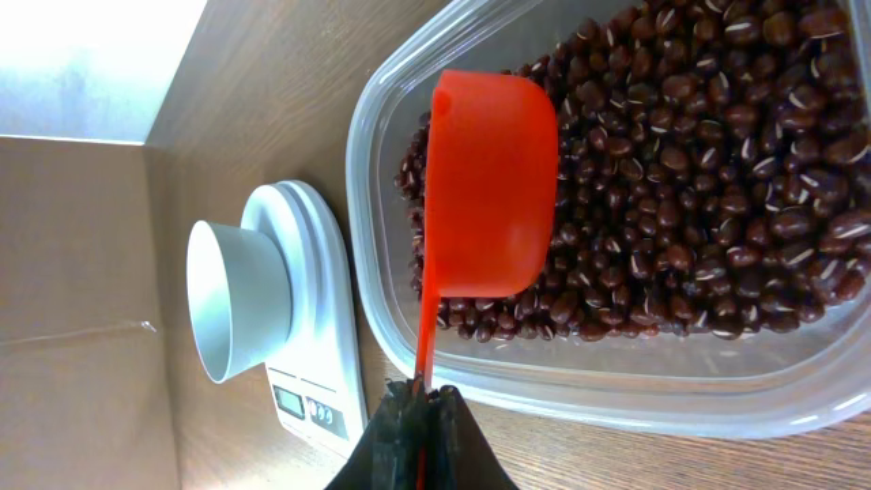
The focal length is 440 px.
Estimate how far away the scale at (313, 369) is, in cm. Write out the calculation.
True span ≈ 21.2 cm
Opposite edges: (283, 181), (329, 448)
Apparent span = sqrt((329 - 283)^2 + (448 - 181)^2) = 271 px
Depth = focal length * true span / apparent span = 440 * 21.2 / 271 = 34.4 cm
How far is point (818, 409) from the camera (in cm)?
7.4
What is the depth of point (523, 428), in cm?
21.5
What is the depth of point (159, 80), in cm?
74.9
